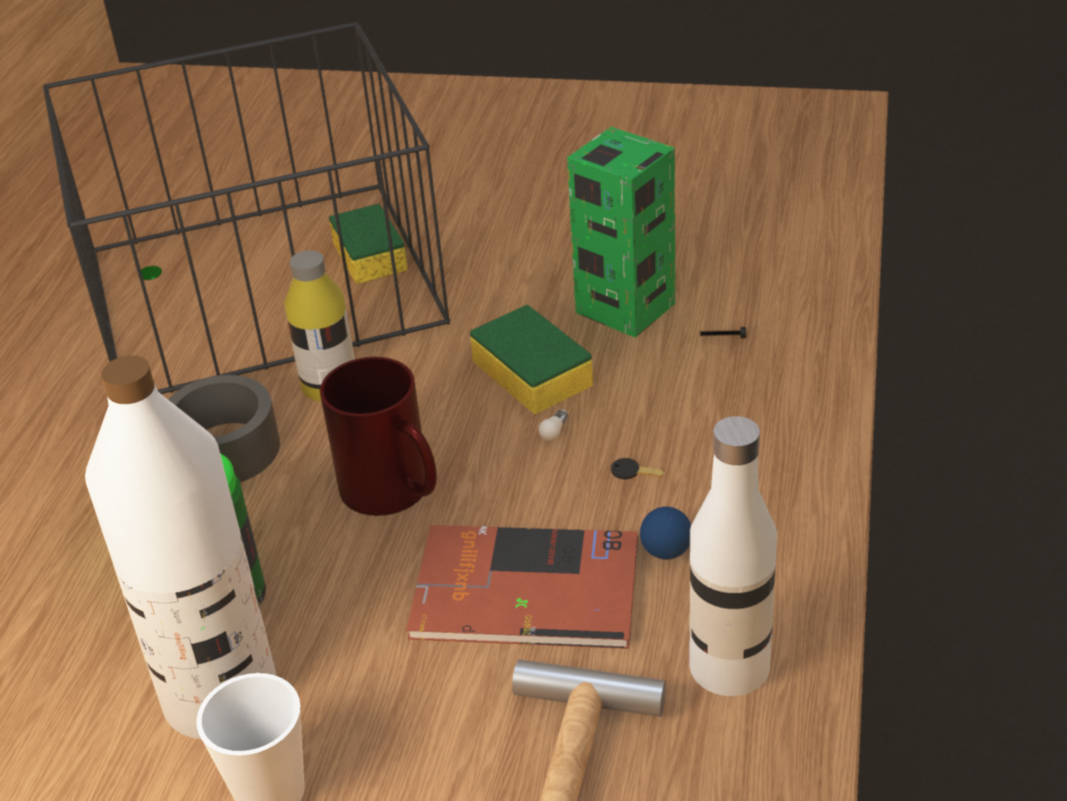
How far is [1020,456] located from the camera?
2.441 m

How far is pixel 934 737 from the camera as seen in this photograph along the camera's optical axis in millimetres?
2023

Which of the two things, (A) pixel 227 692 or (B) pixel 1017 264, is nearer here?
(A) pixel 227 692

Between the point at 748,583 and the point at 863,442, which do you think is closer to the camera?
the point at 748,583

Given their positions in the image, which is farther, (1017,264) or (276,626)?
(1017,264)

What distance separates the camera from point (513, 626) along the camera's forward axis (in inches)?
46.06

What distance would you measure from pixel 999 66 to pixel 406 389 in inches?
101.82

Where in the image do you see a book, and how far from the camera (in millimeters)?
[525, 586], 1201 millimeters

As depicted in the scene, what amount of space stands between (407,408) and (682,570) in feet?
0.850

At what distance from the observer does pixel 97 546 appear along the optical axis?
1.284 meters

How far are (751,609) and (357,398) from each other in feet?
1.363

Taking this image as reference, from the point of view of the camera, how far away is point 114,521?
0.984m

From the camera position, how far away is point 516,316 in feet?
4.722

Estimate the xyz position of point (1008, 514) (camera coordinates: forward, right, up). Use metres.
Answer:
(2.339, 0.734, -0.176)

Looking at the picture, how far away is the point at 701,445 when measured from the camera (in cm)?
133.6

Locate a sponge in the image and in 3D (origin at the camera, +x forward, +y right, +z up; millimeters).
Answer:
[532,359], at (1386, -1, 38)

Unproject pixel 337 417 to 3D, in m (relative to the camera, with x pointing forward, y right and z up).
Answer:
(1.232, -0.159, -0.014)

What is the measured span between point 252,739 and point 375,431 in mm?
276

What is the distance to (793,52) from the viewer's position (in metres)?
3.578
